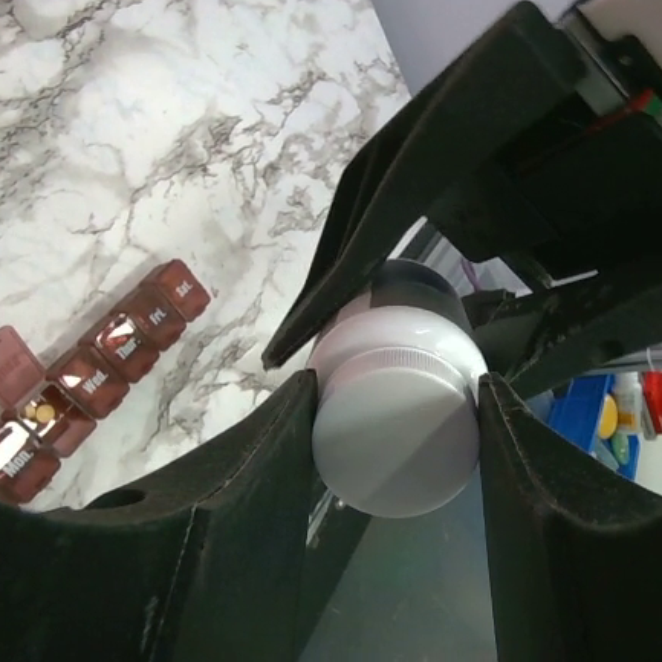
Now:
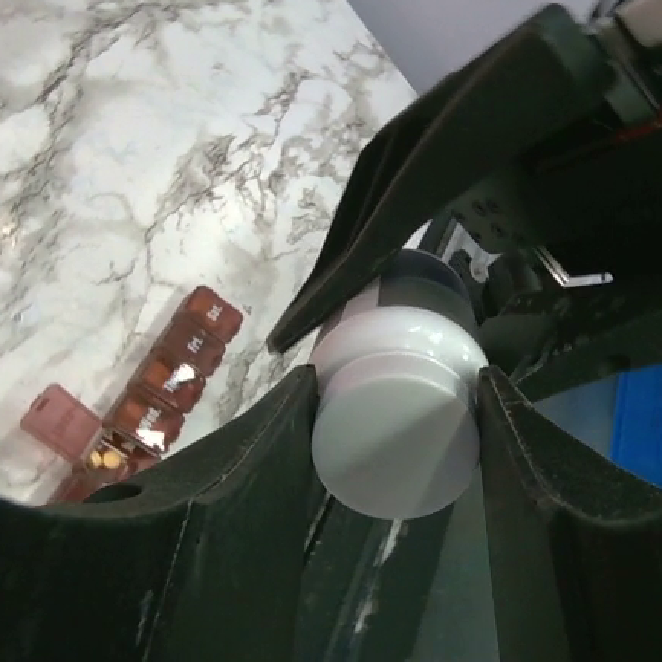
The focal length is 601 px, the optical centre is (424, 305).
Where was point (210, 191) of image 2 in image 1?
[205, 167]
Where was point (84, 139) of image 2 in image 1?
[94, 85]
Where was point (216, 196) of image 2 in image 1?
[210, 173]
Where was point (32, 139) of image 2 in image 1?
[43, 72]
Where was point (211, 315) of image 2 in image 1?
[180, 291]
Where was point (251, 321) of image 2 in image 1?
[216, 304]
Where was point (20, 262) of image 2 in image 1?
[0, 192]
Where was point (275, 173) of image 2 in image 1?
[272, 164]
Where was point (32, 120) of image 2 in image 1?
[48, 52]
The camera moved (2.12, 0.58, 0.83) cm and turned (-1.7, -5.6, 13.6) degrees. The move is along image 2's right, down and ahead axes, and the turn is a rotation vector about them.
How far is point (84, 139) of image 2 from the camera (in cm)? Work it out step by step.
Match in image 1: (94, 85)
Lens distortion: small
With the camera's turn undone = (94, 85) rotated by (1.7, 5.6, -13.6) degrees = (122, 150)
Disparity in x = 122 - 84 = 38 px
Pixels from centre = 122 - 424 = -302 px
Depth = (focal length * move right - pixels from centre * move ahead) / disparity = (601 * 2.12 - (-302) * 0.83) / 38 = (1274.12 - (-250.66)) / 38 = 1524.78 / 38 = 40.1 cm
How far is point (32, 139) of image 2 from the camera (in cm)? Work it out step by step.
Match in image 1: (43, 72)
Lens distortion: small
With the camera's turn undone = (43, 72) rotated by (1.7, 5.6, -13.6) degrees = (74, 151)
Disparity in x = 74 - 32 = 42 px
Pixels from centre = 74 - 424 = -350 px
Depth = (focal length * move right - pixels from centre * move ahead) / disparity = (601 * 2.12 - (-350) * 0.83) / 42 = (1274.12 - (-290.5)) / 42 = 1564.62 / 42 = 37.3 cm
